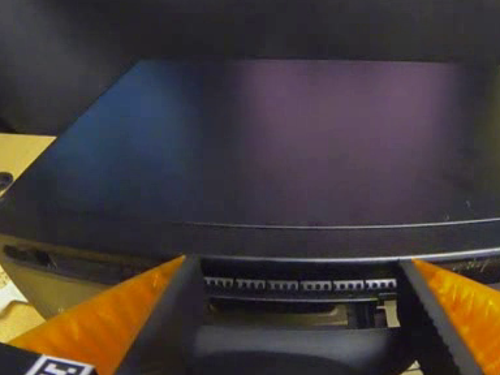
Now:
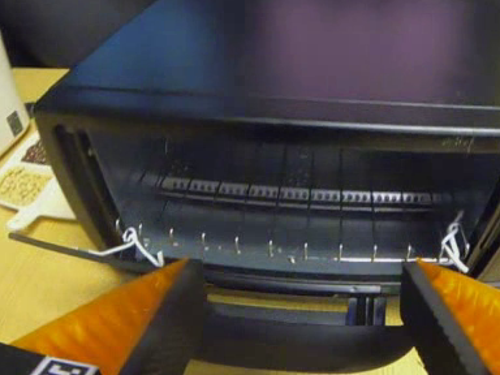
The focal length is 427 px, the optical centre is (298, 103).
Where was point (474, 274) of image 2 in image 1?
hidden
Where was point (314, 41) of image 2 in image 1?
[296, 133]
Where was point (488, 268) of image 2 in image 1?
hidden
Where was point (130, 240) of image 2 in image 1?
hidden
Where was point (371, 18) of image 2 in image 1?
[359, 96]
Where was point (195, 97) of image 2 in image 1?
[160, 220]
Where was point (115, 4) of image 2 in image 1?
[85, 64]
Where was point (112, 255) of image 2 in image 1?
hidden
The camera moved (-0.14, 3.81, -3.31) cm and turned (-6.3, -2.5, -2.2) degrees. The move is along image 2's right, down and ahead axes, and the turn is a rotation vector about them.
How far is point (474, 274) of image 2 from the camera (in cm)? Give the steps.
Match in image 1: hidden, so can't triangulate
Depth by eye: about 24.8 cm
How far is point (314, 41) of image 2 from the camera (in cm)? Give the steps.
Match in image 1: (296, 133)
Lens distortion: too large to triangulate
Depth by eye: about 26.4 cm
